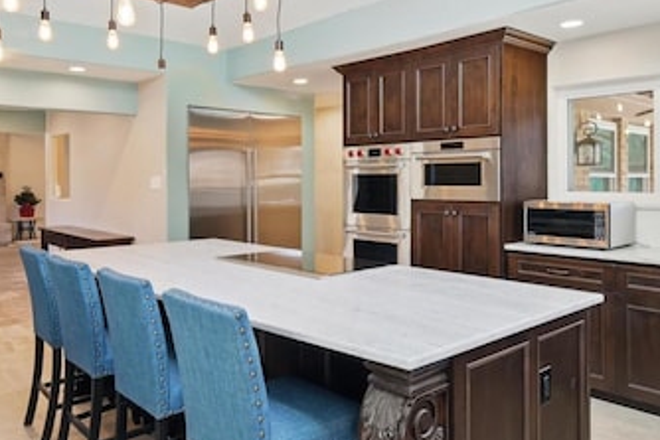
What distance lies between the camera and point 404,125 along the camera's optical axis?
14.5 ft

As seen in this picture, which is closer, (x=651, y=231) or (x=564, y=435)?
(x=564, y=435)

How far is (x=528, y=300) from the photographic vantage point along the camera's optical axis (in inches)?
84.1

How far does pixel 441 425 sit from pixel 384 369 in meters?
0.25

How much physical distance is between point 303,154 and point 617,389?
13.3 ft

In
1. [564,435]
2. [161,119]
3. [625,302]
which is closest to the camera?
[564,435]

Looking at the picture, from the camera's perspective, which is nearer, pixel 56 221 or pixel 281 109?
pixel 281 109

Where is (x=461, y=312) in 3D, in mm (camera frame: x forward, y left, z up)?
(1948, -430, -300)

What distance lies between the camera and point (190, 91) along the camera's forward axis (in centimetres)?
544

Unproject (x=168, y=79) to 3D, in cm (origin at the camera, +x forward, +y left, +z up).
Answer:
(531, 155, 135)

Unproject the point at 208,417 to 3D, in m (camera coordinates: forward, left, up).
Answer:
(1.77, 0.37, -0.60)

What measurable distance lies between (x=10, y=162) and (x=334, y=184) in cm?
859

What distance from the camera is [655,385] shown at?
3.37 m

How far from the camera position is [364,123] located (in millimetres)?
4729

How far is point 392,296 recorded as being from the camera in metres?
2.19

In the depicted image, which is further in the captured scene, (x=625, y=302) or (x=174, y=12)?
(x=174, y=12)

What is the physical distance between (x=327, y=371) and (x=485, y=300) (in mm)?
636

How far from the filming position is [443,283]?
8.08 feet

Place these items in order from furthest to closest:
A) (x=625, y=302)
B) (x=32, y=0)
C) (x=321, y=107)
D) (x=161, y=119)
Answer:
(x=321, y=107)
(x=161, y=119)
(x=32, y=0)
(x=625, y=302)

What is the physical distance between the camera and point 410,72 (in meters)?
4.32

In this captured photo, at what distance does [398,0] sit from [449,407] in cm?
310

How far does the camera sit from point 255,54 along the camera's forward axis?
17.2 ft

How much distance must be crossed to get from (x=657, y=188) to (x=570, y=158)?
610 millimetres
